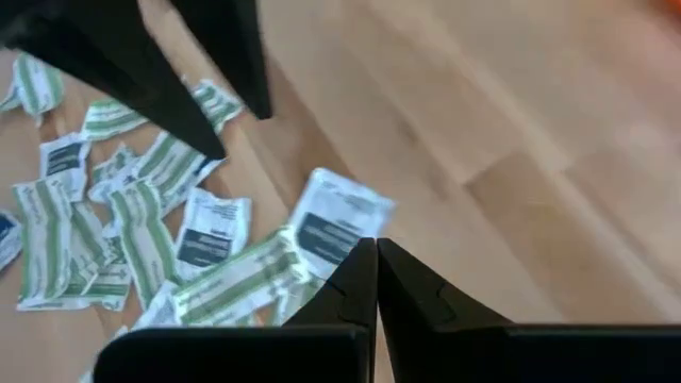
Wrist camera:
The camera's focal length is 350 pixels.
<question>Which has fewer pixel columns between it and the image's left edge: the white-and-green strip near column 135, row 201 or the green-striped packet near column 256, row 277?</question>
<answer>the white-and-green strip</answer>
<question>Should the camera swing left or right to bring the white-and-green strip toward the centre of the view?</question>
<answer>left</answer>
